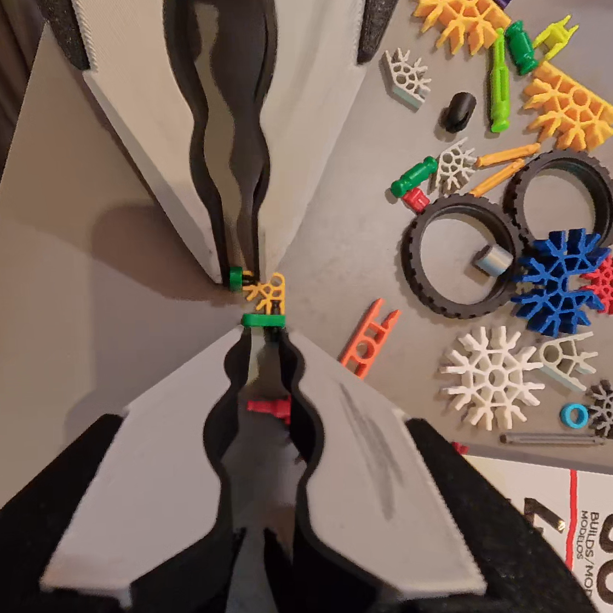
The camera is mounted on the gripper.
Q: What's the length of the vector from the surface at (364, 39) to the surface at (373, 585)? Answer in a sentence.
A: The distance from the surface at (364, 39) to the surface at (373, 585) is 11 cm.
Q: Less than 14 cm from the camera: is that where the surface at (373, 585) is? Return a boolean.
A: true
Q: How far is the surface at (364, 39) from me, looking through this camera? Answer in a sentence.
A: The image puts the surface at (364, 39) at a depth of 11 cm.
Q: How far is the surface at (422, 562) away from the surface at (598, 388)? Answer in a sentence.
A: The vector from the surface at (422, 562) to the surface at (598, 388) has a length of 14 cm.
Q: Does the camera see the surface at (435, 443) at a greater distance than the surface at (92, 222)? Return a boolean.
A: false
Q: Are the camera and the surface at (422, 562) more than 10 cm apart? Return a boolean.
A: false
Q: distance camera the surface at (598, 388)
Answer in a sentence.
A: The range from the camera to the surface at (598, 388) is 17 cm.
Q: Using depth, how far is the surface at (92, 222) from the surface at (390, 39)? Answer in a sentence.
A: The distance separating the surface at (92, 222) and the surface at (390, 39) is roughly 13 cm.
